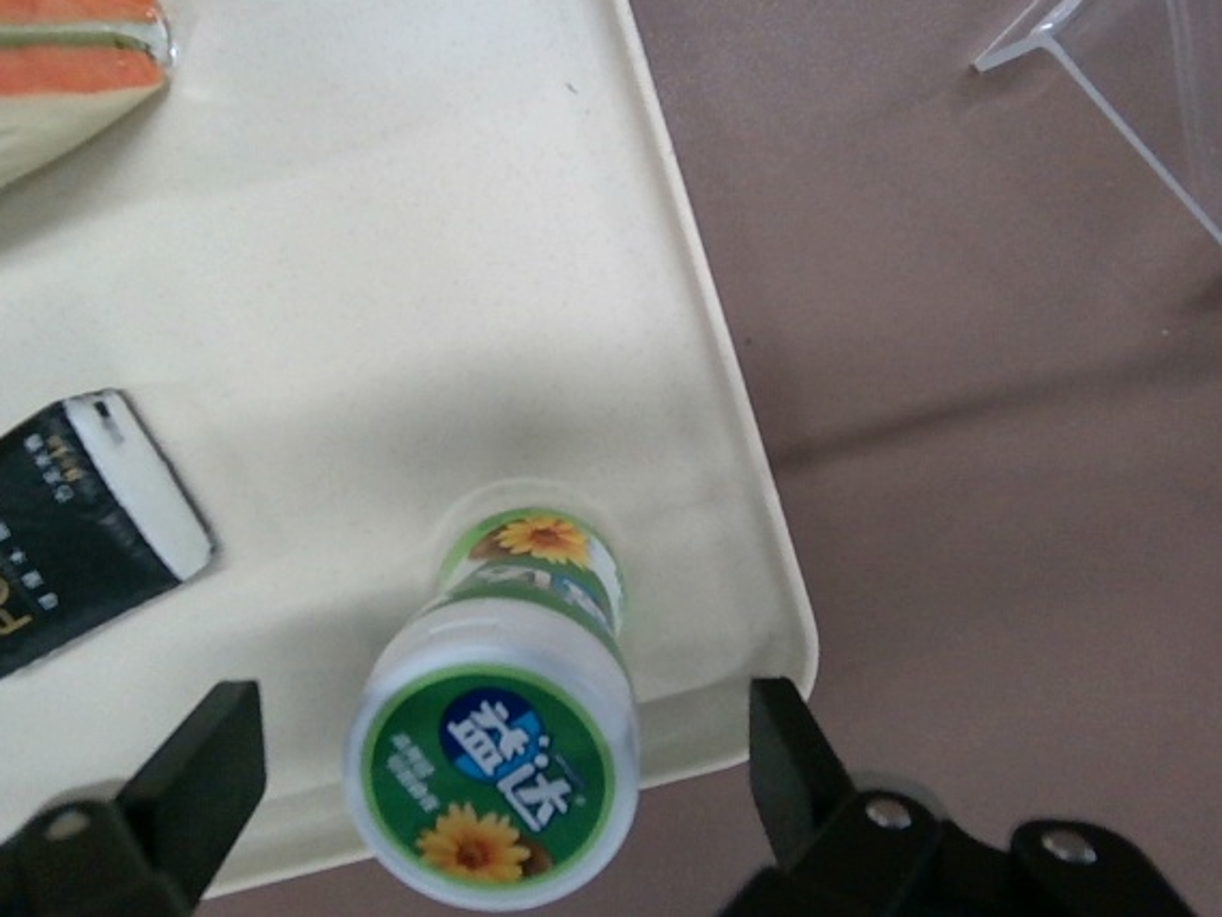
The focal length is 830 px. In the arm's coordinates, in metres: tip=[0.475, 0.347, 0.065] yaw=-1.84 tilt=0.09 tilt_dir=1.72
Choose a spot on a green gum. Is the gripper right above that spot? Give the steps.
Green gum: at (503, 714)
Spot straight below the gripper: (513, 687)
Gap right in the picture: about 0.000 m
Gap up in the picture: about 0.000 m
Picture right, in the arm's axes = (cos(yaw), sin(yaw)) = (cos(-1.84), sin(-1.84)) = (-0.266, -0.964)
Picture up, in the arm's axes = (-sin(yaw), cos(yaw)) = (0.964, -0.266)
Move = gap right * picture right + gap up * picture up = 0.000 * (-0.266, -0.964) + 0.000 * (0.964, -0.266) = (0.000, 0.000) m
Target = tip + move = (0.475, 0.347) + (0.000, 0.000) = (0.475, 0.347) m
Distance to move = sqrt(0.000^2 + 0.000^2) = 0.000 m
Lined up (within 0.02 m)? 0.000 < 0.02, so yes
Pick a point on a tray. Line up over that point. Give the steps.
Tray: at (426, 273)
Spot straight below the gripper: (513, 687)
Gap right in the picture: about -0.031 m
Gap up in the picture: about 0.075 m
Picture right, in the arm's axes = (cos(yaw), sin(yaw)) = (cos(-1.84), sin(-1.84)) = (-0.266, -0.964)
Picture up, in the arm's axes = (-sin(yaw), cos(yaw)) = (0.964, -0.266)
Move = gap right * picture right + gap up * picture up = -0.031 * (-0.266, -0.964) + 0.075 * (0.964, -0.266) = (0.081, 0.010) m
Target = tip + move = (0.475, 0.347) + (0.081, 0.010) = (0.556, 0.357) m
Distance to move = sqrt(0.081^2 + 0.010^2) = 0.082 m
Lined up already (within 0.02 m)? 0.082 >= 0.02, so no
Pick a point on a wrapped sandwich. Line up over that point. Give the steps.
Wrapped sandwich: at (1, 48)
Spot straight below the gripper: (513, 687)
Gap right in the picture: about -0.106 m
Gap up in the picture: about 0.124 m
Picture right, in the arm's axes = (cos(yaw), sin(yaw)) = (cos(-1.84), sin(-1.84)) = (-0.266, -0.964)
Picture up, in the arm's axes = (-sin(yaw), cos(yaw)) = (0.964, -0.266)
Move = gap right * picture right + gap up * picture up = -0.106 * (-0.266, -0.964) + 0.124 * (0.964, -0.266) = (0.148, 0.069) m
Target = tip + move = (0.475, 0.347) + (0.148, 0.069) = (0.623, 0.416) m
Distance to move = sqrt(0.148^2 + 0.069^2) = 0.163 m
Lined up already (within 0.02 m)? 0.163 >= 0.02, so no
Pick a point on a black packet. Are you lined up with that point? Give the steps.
Black packet: at (31, 570)
Spot straight below the gripper: (513, 687)
Gap right in the picture: about -0.127 m
Gap up in the picture: about 0.006 m
Picture right, in the arm's axes = (cos(yaw), sin(yaw)) = (cos(-1.84), sin(-1.84)) = (-0.266, -0.964)
Picture up, in the arm's axes = (-sin(yaw), cos(yaw)) = (0.964, -0.266)
Move = gap right * picture right + gap up * picture up = -0.127 * (-0.266, -0.964) + 0.006 * (0.964, -0.266) = (0.040, 0.121) m
Target = tip + move = (0.475, 0.347) + (0.040, 0.121) = (0.515, 0.468) m
Distance to move = sqrt(0.040^2 + 0.121^2) = 0.127 m
Lined up (within 0.02 m)? 0.127 >= 0.02, so no
